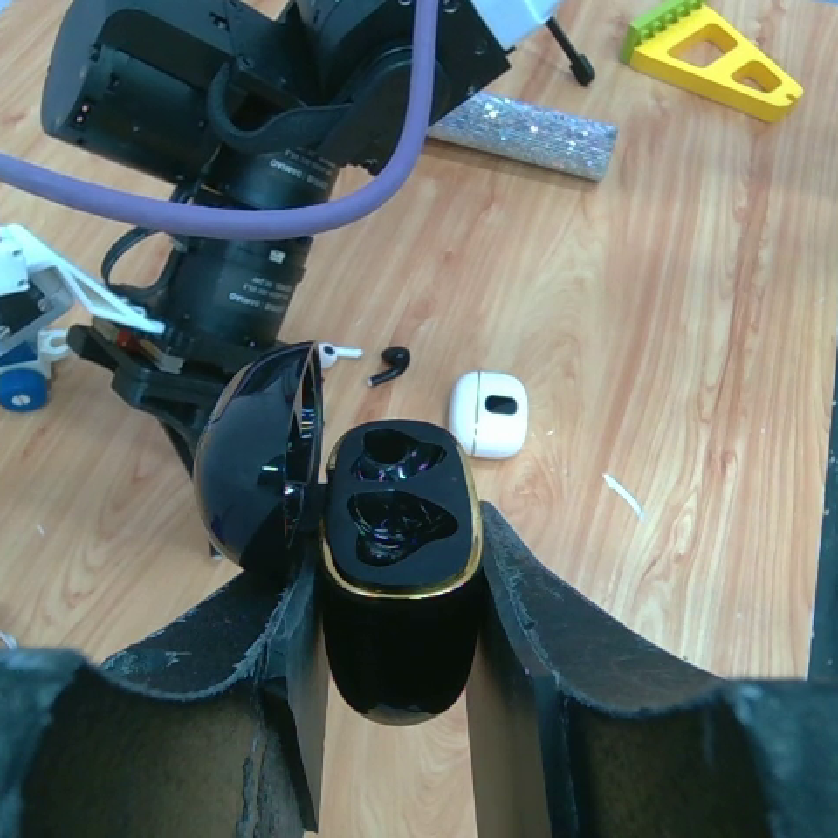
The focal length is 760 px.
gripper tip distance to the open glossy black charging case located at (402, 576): 52 mm
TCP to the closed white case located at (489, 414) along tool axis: 194 mm
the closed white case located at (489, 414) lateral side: right
